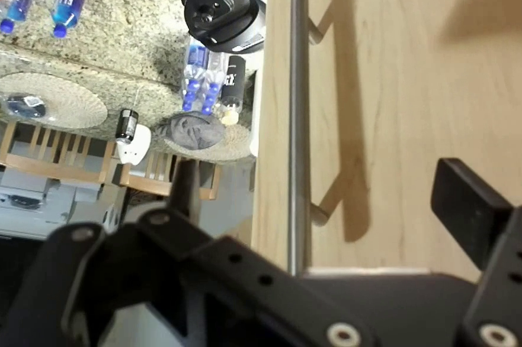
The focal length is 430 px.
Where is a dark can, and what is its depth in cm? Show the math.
Position in the image: (130, 117)
Edge pixels: (122, 142), (130, 109)
Apparent size = √((130 - 122)² + (142 - 109)²) = 34 px
True size ≈ 12.2 cm
Distance from the camera = focal length × true size / apparent size = 430 × 12.2 / 34 = 154.3 cm
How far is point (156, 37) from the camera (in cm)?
136.7
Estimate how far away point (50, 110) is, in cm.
159.3
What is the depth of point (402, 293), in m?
0.091
